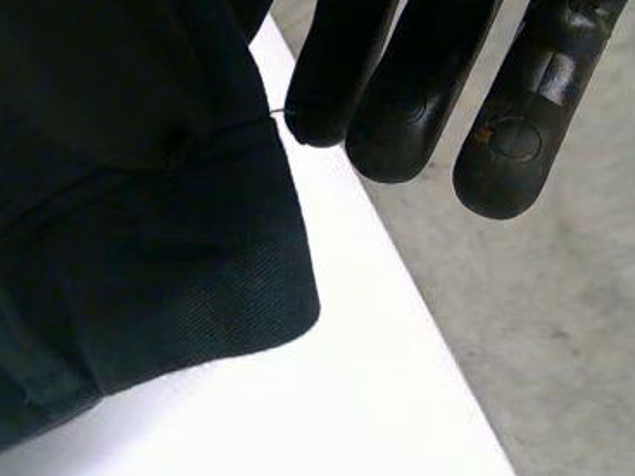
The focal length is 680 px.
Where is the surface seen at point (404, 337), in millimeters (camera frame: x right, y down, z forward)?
(80, 91, 638)

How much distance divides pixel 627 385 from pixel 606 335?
0.159 ft

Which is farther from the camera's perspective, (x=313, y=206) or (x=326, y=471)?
(x=313, y=206)

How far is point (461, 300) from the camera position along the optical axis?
693 millimetres

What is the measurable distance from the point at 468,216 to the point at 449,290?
79 mm

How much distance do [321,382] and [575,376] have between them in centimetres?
28.4

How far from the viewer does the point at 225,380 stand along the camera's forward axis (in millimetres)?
423

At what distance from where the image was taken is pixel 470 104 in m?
0.648

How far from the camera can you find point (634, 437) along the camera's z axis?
25.20 inches

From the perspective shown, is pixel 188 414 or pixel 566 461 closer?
pixel 188 414

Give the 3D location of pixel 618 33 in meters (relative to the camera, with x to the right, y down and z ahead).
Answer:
(0.257, -0.175, 0.578)

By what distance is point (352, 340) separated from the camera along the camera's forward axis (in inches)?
22.12

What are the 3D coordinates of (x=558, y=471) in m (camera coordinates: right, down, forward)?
(0.233, 0.226, 0.681)

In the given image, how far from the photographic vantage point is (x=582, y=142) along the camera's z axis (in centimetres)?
61.0

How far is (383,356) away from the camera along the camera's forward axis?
1.945 ft

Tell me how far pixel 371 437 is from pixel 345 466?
0.153 feet

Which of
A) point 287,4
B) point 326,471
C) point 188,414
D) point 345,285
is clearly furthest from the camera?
point 287,4

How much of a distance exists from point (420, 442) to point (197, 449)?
0.830ft

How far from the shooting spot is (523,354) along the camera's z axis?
673 millimetres

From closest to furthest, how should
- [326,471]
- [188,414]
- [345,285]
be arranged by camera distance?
[188,414]
[326,471]
[345,285]

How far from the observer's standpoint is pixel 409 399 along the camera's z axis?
595mm

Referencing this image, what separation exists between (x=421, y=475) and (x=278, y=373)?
17.2 cm

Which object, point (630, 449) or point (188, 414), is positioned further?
point (630, 449)
